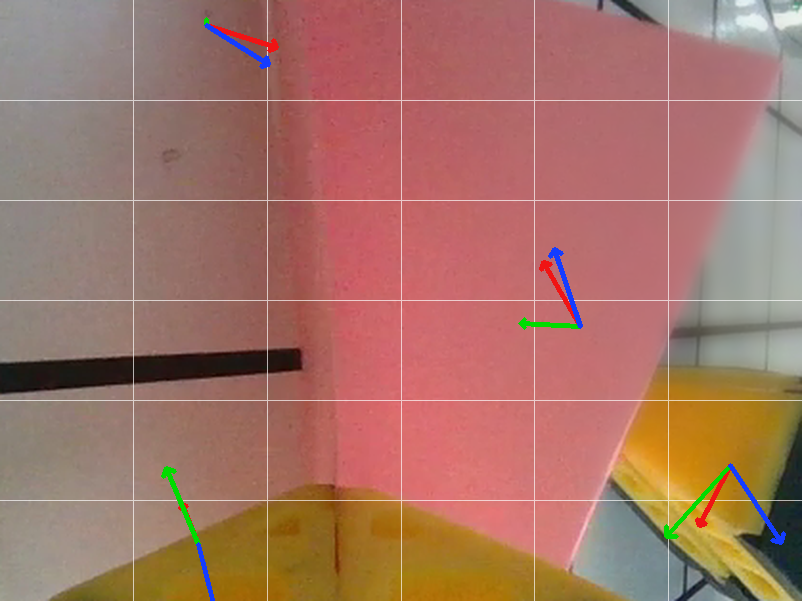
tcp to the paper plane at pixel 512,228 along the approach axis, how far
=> 4.7 cm along the approach axis.
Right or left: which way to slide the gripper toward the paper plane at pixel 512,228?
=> Confirmed: right.
